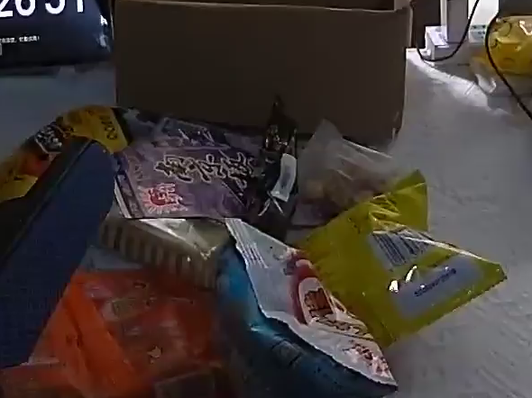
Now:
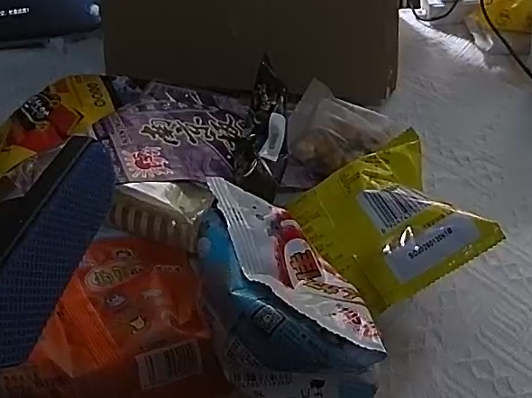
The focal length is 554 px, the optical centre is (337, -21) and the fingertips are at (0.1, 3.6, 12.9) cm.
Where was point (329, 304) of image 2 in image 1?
[342, 340]
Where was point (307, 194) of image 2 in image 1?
[316, 232]
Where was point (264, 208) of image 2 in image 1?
[280, 248]
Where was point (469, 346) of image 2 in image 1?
[469, 379]
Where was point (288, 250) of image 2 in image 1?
[302, 289]
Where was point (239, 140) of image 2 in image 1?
[251, 178]
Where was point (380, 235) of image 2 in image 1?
[387, 274]
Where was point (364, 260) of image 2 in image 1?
[372, 298]
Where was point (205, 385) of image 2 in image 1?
out of view
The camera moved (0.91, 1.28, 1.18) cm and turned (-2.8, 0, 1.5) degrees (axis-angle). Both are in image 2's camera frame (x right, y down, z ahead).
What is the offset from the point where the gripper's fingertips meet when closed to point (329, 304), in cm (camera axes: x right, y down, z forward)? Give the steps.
In image 1: (342, 340)
Lens distortion: too large to triangulate
Depth ≈ 18.8 cm
Right of the camera ≈ -0.3 cm
Down from the camera ≈ 12.6 cm
Offset = (right, down, depth) - fingertips = (-0.3, 12.6, 18.8) - (0.1, 3.6, 12.9) = (-0.4, 9.0, 5.9) cm
Would the fingertips close on that exact spot? no
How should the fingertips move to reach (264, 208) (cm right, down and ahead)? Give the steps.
In image 1: (280, 248)
Lens distortion: noticeable, but triangulation still works here
Corrected for the turn = (280, 248) rotated by (2.8, 0, -1.5) degrees = (288, 217)
Disparity in x = 288 - 264 = 24 px
Pixels from centre = 288 - 337 = -49 px
Depth = (focal length * move right - pixels from centre * move ahead) / disparity = (554 * 0.91 - (-49) * 1.18) / 24 = (504.14 - (-57.82)) / 24 = 561.96 / 24 = 23.4 cm
Right of the camera ≈ -3.3 cm
Down from the camera ≈ 10.4 cm
Offset = (right, down, depth) - fingertips = (-3.3, 10.4, 23.4) - (0.1, 3.6, 12.9) = (-3.4, 6.8, 10.5) cm
Would the fingertips close on that exact spot? no
